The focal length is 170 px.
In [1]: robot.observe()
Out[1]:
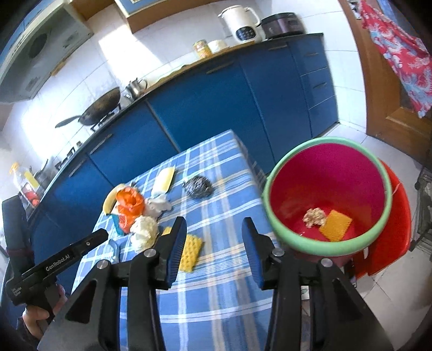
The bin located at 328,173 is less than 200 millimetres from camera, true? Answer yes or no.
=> no
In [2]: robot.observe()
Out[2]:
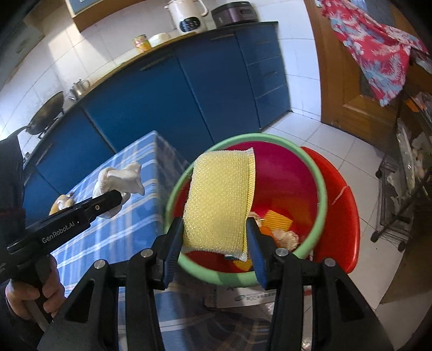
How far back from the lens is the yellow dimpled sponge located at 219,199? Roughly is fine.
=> roughly 120 millimetres
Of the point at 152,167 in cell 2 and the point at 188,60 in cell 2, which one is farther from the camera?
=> the point at 188,60 in cell 2
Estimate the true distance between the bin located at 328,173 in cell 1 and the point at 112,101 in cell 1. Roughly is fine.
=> roughly 1018 millimetres
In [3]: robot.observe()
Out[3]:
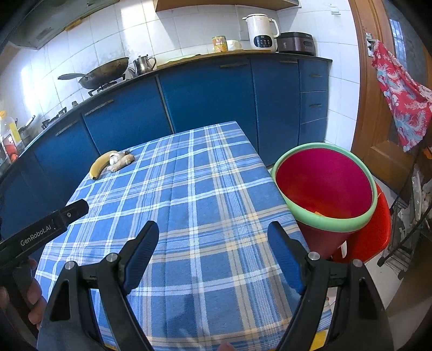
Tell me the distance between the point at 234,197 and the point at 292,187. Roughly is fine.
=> roughly 239 millimetres
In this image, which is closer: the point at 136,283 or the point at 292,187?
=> the point at 136,283
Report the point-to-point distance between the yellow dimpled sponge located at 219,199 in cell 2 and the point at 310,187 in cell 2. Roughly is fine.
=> roughly 182 millimetres
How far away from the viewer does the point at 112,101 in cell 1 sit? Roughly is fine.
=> roughly 722 millimetres
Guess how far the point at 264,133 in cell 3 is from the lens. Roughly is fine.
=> roughly 953 millimetres
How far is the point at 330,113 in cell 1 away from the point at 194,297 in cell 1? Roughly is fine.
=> roughly 1403 millimetres
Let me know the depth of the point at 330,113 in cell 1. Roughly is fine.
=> roughly 989 millimetres
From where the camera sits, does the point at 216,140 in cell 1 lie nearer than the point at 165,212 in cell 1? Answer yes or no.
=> no
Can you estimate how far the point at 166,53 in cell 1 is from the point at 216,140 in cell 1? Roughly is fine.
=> roughly 946 millimetres
